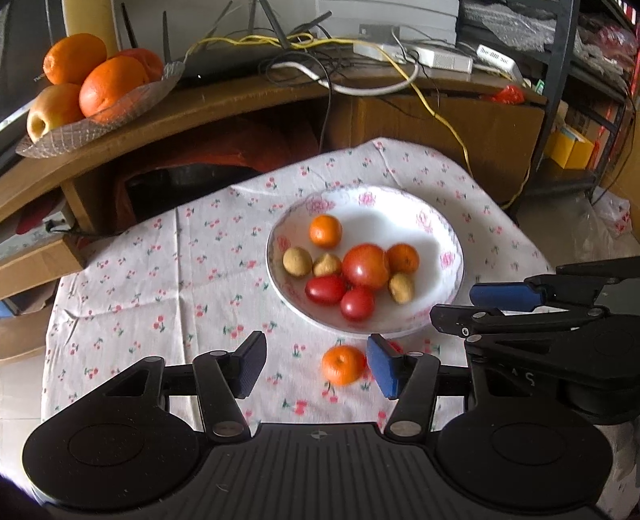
Query: What depth would a depth sensor at the camera report for the plate near [448, 280]? (in inches) No need to be exact.
Result: 10 inches
Query: The spot at [230, 80] and the stray orange near [342, 364]: which is further from the camera?
Result: The spot at [230, 80]
Query: distance the stray orange near [342, 364] and the spot at [276, 274]
(in inches) No need to be exact.
Result: 4 inches
Query: What's the range from the camera to the spot at [194, 136]? (in inches) No need to be exact.
Result: 16 inches
Query: Estimate the distance between the camera and the spot at [304, 463]. (in inches) No need to be exact.
Result: 2 inches
Query: what's the real distance the plate near [448, 280] to the spot at [304, 463]
(in inches) No need to be exact.
Result: 9 inches
